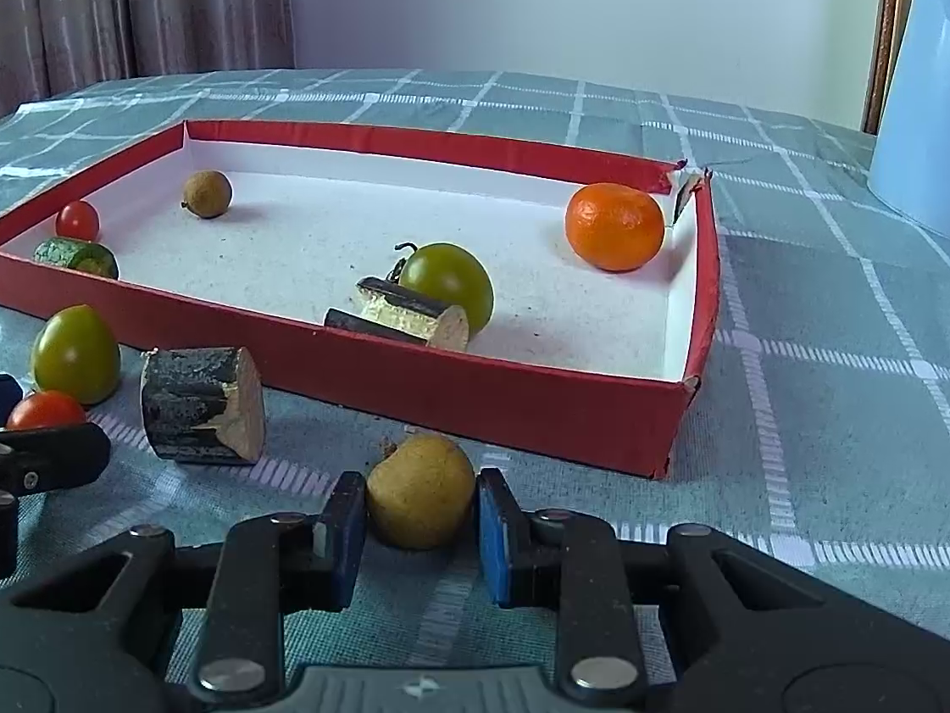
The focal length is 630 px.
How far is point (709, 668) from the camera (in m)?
0.054
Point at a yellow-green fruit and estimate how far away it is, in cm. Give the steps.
Location: (419, 485)
Endpoints: (420, 433), (420, 548)
Span in the image = 548 - 433 = 115 px
Physical span: about 2.6 cm
Depth = focal length * physical span / span in the image = 630 * 2.6 / 115 = 14.2 cm
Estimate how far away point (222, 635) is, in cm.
6.3
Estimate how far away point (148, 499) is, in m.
0.168
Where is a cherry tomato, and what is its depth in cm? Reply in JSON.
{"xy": [42, 409], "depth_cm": 17.1}
